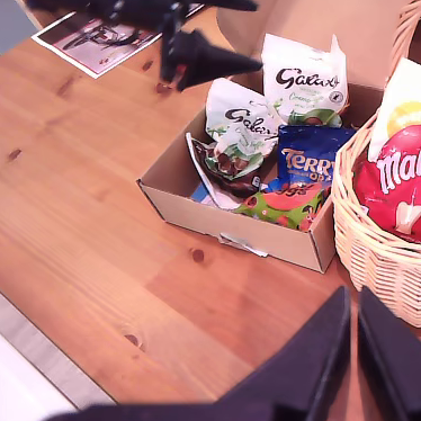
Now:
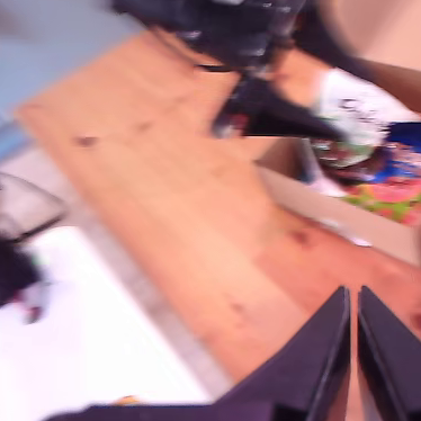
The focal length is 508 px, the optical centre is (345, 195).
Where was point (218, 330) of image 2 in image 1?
[114, 365]
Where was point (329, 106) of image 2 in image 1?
[216, 118]
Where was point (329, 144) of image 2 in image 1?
[218, 156]
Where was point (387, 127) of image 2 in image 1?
[276, 135]
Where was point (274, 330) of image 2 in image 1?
[175, 356]
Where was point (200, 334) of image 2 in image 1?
[93, 373]
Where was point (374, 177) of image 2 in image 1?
[267, 186]
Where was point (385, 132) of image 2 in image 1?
[274, 139]
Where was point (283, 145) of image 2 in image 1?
[170, 162]
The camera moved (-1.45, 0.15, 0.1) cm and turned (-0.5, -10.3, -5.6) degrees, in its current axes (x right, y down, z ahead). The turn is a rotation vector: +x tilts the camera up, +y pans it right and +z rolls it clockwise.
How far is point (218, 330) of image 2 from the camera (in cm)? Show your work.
Match in image 1: (114, 365)
Lens distortion: small
Without the rotation = (114, 365) rotated by (0.5, 10.3, 5.6) degrees = (203, 332)
Disparity in x = 203 - 218 = -15 px
Pixels from centre = 203 - 345 = -142 px
Depth = (focal length × move right - pixels from centre × move ahead) / disparity = (508 × (-1.45) - (-142) × 0.1) / (-15) = (-736.6 - (-14.2)) / (-15) = -722.4 / (-15) = 48.2 cm
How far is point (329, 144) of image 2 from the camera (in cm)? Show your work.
Match in image 1: (218, 156)
Lens distortion: small
Without the rotation = (218, 156) rotated by (0.5, 10.3, 5.6) degrees = (316, 145)
Disparity in x = 316 - 329 = -13 px
Pixels from centre = 316 - 345 = -29 px
Depth = (focal length × move right - pixels from centre × move ahead) / disparity = (508 × (-1.45) - (-29) × 0.1) / (-13) = (-736.6 - (-2.9)) / (-13) = -733.7 / (-13) = 56.4 cm
